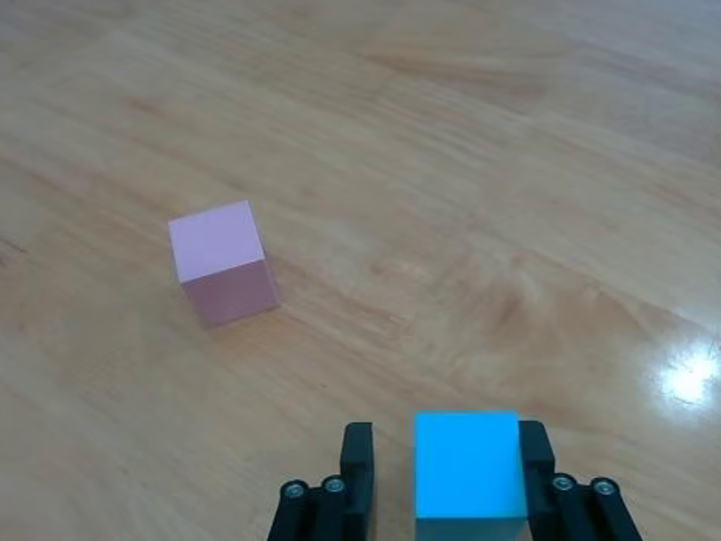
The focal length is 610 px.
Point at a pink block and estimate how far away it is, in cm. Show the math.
Position in the image: (221, 265)
Opposite edges: (205, 212), (237, 318)
Apparent size = √((237 - 205)² + (318 - 212)²) = 111 px
Physical size ≈ 4.1 cm
Distance = focal length × physical size / apparent size = 610 × 4.1 / 111 = 22.5 cm
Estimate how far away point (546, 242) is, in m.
0.25
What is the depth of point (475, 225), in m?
0.26
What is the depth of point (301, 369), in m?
0.22
